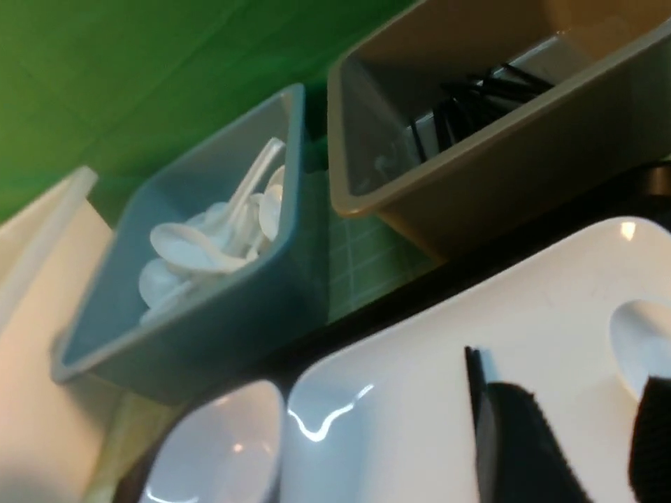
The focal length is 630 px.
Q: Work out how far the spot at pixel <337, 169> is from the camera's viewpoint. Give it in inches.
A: ~17.0 in.
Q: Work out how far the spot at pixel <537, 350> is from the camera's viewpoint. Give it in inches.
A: ~13.2 in.
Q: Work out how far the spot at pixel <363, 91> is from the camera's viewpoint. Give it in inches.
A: ~23.2 in.
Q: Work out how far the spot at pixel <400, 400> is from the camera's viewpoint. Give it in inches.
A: ~14.6 in.
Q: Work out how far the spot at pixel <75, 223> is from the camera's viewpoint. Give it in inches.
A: ~23.7 in.
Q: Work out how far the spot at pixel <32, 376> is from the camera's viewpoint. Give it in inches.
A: ~19.4 in.
